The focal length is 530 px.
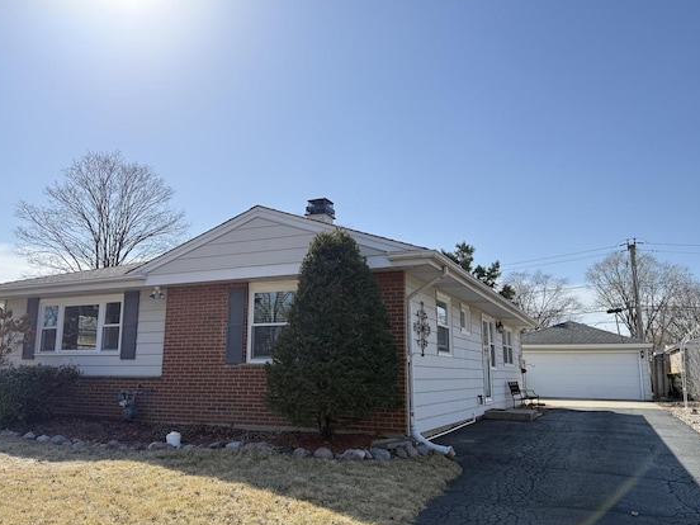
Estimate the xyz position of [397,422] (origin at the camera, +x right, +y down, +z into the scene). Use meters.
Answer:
(0.70, 2.38, 7.76)

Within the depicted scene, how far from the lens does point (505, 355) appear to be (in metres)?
16.5

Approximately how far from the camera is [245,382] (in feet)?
29.0

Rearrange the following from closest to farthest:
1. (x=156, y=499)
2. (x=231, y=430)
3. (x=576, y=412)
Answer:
(x=156, y=499), (x=231, y=430), (x=576, y=412)

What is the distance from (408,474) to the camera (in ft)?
19.6

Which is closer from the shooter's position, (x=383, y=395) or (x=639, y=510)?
(x=639, y=510)

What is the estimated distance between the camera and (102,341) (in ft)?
34.7

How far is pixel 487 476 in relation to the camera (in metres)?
6.36

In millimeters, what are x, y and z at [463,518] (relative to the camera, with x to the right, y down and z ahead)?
(1022, 2307, 4731)

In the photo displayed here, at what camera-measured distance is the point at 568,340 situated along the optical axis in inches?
937

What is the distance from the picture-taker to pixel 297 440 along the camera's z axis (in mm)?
7518

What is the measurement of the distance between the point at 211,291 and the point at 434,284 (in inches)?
158

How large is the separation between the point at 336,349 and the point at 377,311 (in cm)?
85

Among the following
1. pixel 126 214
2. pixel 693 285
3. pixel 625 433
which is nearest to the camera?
pixel 625 433

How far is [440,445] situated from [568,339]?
59.6 feet

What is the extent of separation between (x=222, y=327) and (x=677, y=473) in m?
7.03

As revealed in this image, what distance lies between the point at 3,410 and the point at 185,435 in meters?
3.22

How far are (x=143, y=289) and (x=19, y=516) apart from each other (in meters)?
6.58

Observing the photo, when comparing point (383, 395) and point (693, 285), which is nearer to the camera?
point (383, 395)

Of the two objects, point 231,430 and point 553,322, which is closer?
point 231,430

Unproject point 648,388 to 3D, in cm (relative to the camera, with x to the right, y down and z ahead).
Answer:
(1261, 535, 2255)

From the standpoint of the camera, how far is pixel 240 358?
8941 mm

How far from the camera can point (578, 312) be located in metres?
42.4
